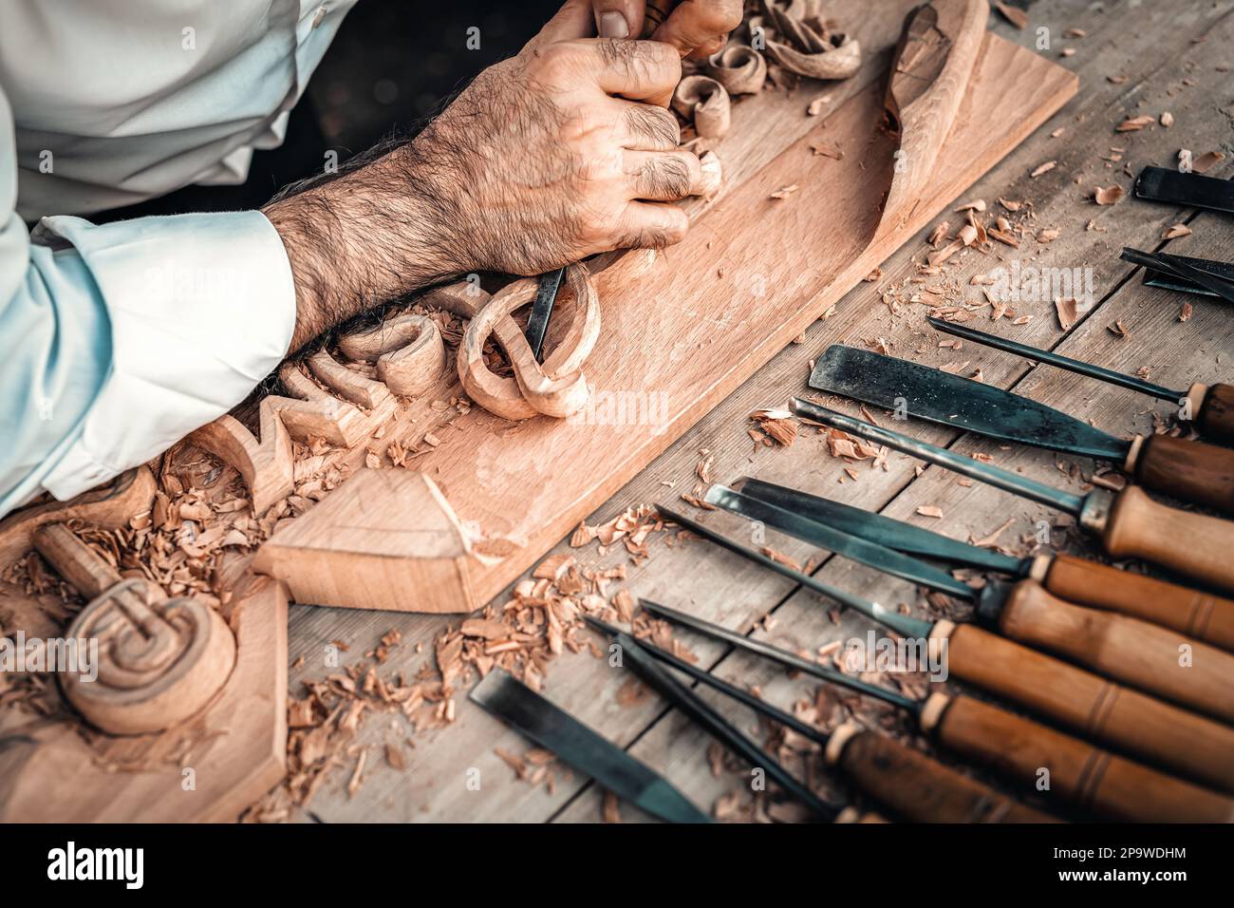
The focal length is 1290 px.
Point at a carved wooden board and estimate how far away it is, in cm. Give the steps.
Pixel: (720, 311)
Opposite edges: (459, 518), (1032, 53)
Size in the image = √((1032 - 459)² + (518 - 53)²) = 738 px
Real size ≈ 38.1 cm
Distance from the camera = focal length · real size / size in the image = 1290 · 38.1 / 738 = 66.6 cm
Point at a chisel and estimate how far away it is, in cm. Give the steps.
Pixel: (876, 760)
Opposite edges: (584, 615), (1054, 820)
Size in the image = √((1054 - 584)² + (820 - 615)²) = 513 px
Real size ≈ 19.8 cm
Distance from the camera = focal length · real size / size in the image = 1290 · 19.8 / 513 = 49.8 cm
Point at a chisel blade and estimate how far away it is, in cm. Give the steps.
Pixel: (958, 403)
Opposite edges: (817, 364), (1128, 450)
Size in the image = √((1128 - 817)² + (450 - 364)²) = 323 px
Real size ≈ 15.3 cm
Distance from the camera = focal length · real size / size in the image = 1290 · 15.3 / 323 = 61.1 cm
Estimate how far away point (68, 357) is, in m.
0.58
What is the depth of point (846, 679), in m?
0.54
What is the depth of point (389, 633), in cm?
58.9
